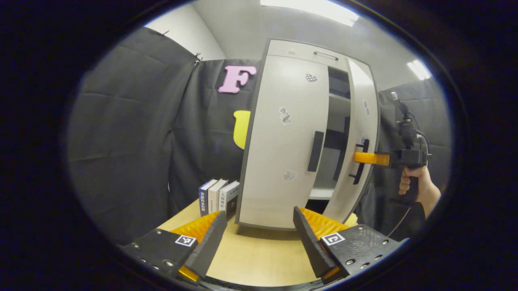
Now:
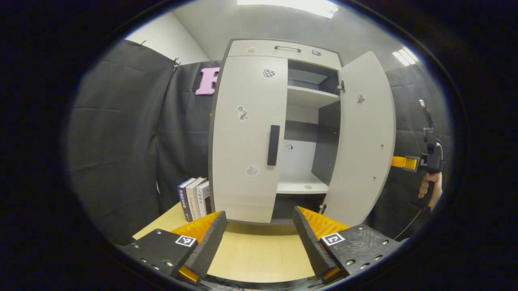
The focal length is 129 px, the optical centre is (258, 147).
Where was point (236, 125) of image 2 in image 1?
[278, 128]
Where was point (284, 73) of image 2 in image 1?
[325, 80]
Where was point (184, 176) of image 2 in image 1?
[199, 176]
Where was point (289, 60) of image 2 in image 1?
[329, 68]
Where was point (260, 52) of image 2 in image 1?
[300, 55]
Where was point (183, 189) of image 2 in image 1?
[205, 191]
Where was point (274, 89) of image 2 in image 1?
[317, 94]
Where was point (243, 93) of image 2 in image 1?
[286, 95]
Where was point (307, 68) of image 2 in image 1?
[343, 78]
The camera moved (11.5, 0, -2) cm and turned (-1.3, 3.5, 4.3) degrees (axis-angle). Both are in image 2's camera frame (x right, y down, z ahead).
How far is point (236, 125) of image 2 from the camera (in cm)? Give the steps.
Same point in image 1: (278, 128)
Lens distortion: small
Corrected for the turn = (278, 128) rotated by (1.3, -3.5, -4.3) degrees = (268, 124)
Shift in x = 268 - 236 = 32 px
Pixels from centre = 268 - 258 = 10 px
Depth = (focal length × move right - pixels from centre × move ahead) / shift = (129 × 11.5 - 10 × (-2)) / 32 = (1483.5 - (-20)) / 32 = 1503.5 / 32 = 47.0 cm
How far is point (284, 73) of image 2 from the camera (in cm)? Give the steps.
Same point in image 1: (325, 80)
Lens distortion: too large to triangulate
Depth by eye ≈ 42.8 cm
